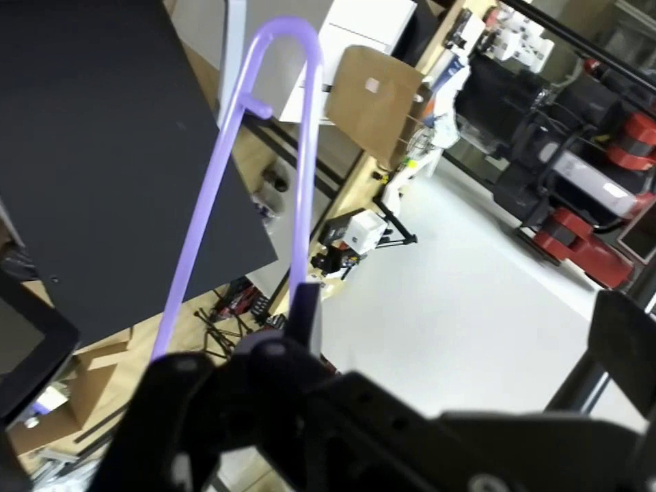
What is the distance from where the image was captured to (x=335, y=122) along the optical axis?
1580mm

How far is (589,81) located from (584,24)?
12.726ft

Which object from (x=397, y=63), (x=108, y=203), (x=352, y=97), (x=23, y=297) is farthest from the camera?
(x=352, y=97)

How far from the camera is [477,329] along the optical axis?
2.164 metres

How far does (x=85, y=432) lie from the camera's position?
9.984 feet

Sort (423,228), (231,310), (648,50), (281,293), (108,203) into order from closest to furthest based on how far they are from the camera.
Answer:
(108,203) → (281,293) → (423,228) → (231,310) → (648,50)

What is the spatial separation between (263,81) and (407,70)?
0.422 meters

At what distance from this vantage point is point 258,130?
213.3 cm

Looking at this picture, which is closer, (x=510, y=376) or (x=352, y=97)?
(x=352, y=97)

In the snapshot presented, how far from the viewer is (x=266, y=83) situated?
1.483 metres

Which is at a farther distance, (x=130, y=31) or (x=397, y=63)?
(x=397, y=63)

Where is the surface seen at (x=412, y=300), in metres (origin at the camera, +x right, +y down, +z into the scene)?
(0.393, 0.253, 2.307)

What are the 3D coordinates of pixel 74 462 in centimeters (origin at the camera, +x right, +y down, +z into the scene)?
(-148.0, 127.6, 305.9)

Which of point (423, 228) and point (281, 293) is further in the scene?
point (423, 228)

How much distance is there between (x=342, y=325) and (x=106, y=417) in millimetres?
1675

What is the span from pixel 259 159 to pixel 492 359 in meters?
1.448

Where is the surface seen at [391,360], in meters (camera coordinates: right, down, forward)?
(0.310, 0.553, 2.403)

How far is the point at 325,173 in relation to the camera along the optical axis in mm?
2210

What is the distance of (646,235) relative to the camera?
78.63 inches

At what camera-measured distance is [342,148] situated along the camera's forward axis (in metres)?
2.320

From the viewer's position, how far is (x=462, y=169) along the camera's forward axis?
9.320ft

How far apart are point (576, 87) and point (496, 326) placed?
1076 mm

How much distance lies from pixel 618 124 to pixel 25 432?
2733mm
